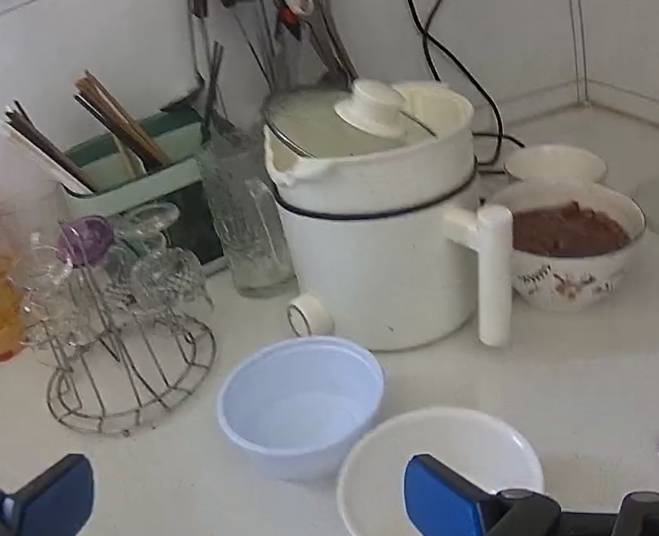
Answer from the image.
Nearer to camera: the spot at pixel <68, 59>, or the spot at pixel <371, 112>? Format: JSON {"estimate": "spot at pixel <371, 112>"}
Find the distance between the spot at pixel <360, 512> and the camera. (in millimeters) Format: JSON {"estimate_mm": 325}
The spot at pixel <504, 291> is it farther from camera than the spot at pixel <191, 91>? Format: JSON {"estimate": false}
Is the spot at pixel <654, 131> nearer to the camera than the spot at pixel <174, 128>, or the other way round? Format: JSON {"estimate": "spot at pixel <174, 128>"}
